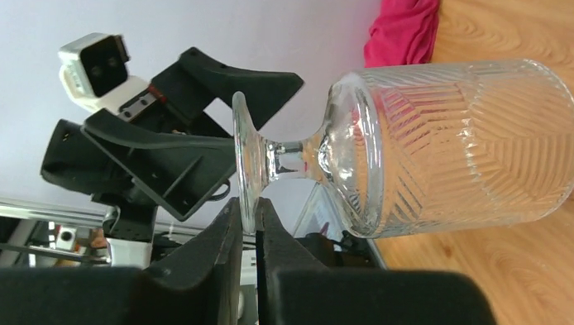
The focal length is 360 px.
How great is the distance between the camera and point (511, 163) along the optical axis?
4.49 inches

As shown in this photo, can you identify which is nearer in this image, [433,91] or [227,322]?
[227,322]

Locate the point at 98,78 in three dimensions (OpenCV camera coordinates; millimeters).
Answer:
(-152, -68, 274)

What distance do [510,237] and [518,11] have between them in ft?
0.932

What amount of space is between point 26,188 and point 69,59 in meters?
0.686

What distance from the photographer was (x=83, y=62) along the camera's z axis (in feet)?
0.850

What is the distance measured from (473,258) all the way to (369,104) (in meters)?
0.419

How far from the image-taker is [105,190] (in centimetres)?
33.5

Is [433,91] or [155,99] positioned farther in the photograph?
[155,99]

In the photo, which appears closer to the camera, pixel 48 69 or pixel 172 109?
pixel 172 109

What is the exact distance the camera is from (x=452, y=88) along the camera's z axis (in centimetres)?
12.2

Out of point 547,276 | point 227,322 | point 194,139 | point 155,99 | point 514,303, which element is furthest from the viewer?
point 514,303

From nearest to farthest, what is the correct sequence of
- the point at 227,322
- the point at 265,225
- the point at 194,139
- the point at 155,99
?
1. the point at 227,322
2. the point at 265,225
3. the point at 194,139
4. the point at 155,99

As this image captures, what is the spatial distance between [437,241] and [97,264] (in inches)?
28.54

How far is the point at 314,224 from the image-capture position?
2.891ft

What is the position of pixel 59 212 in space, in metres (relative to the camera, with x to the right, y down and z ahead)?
(-0.542, 0.119, 0.812)

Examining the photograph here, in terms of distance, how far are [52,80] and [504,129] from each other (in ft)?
2.511

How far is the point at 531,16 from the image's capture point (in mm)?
447

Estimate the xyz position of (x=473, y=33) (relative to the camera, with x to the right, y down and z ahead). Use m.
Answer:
(0.269, -0.187, 0.527)

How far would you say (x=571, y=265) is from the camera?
14.13 inches

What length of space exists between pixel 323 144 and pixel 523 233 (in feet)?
1.234

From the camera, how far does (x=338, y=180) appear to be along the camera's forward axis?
128mm

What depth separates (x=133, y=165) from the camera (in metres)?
0.247
